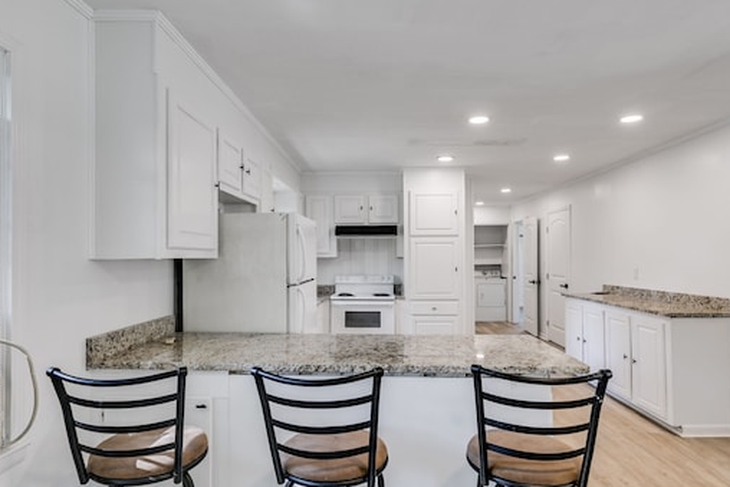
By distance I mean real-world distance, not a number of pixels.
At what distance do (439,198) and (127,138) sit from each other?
11.8ft

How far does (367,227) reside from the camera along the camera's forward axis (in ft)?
16.9

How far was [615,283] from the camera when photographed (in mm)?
4864

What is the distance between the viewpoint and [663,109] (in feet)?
10.1

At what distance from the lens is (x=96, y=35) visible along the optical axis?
6.05 ft

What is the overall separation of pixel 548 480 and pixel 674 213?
11.4 feet

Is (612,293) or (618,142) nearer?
(618,142)

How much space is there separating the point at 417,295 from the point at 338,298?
0.87 m

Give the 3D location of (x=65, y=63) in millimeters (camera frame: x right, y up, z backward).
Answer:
(-1183, 709, -1718)

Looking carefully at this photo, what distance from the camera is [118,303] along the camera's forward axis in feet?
6.68

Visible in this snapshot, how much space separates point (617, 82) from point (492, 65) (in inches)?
32.8

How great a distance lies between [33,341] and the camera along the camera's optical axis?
1.54m

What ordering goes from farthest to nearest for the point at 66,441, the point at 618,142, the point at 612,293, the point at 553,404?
1. the point at 612,293
2. the point at 618,142
3. the point at 66,441
4. the point at 553,404

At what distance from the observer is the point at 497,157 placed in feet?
14.8

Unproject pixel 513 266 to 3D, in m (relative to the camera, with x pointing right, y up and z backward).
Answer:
(2.93, -0.45, -8.71)

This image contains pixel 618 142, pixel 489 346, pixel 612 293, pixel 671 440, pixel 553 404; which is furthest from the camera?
pixel 612 293

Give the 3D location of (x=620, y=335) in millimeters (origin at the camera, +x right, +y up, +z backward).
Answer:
(2202, -795, -3829)

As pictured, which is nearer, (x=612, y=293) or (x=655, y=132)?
(x=655, y=132)

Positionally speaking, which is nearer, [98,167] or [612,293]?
[98,167]

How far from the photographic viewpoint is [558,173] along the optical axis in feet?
17.9

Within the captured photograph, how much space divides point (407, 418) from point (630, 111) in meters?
2.68

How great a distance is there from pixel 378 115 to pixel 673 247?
9.52 feet

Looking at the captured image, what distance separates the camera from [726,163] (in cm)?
337
